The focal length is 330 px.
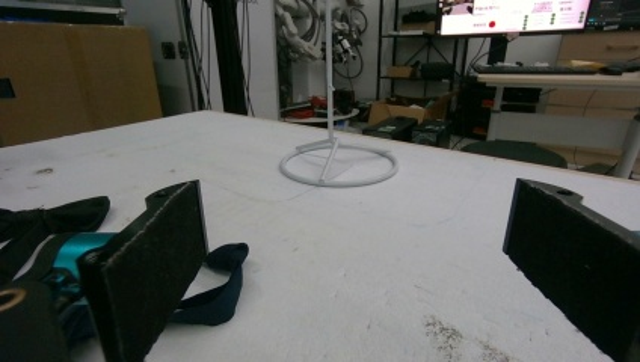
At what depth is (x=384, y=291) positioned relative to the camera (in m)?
0.190

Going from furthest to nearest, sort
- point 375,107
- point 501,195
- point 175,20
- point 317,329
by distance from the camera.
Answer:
point 375,107
point 175,20
point 501,195
point 317,329

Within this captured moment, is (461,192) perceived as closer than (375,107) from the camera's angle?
Yes

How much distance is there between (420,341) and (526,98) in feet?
8.375

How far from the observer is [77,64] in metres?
1.609

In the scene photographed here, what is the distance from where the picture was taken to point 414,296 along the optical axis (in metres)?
0.186

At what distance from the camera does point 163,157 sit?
42.7 cm

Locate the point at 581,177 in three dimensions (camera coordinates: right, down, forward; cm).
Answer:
(27.0, -0.3, 33.6)

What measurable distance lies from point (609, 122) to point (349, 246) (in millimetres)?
1861

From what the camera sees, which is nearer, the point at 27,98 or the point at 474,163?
the point at 474,163

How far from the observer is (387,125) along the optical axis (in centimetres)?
177.3

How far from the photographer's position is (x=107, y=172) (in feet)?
1.249

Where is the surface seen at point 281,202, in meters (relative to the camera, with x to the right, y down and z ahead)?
(-0.035, 0.021, 0.300)

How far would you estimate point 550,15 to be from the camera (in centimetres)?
140.0

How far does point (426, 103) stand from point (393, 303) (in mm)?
2805

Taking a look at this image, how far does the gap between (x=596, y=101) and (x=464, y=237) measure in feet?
7.618

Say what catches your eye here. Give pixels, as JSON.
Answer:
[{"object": "navy bow tie", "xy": [58, 216]}]

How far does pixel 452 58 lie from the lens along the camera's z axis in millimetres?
2962
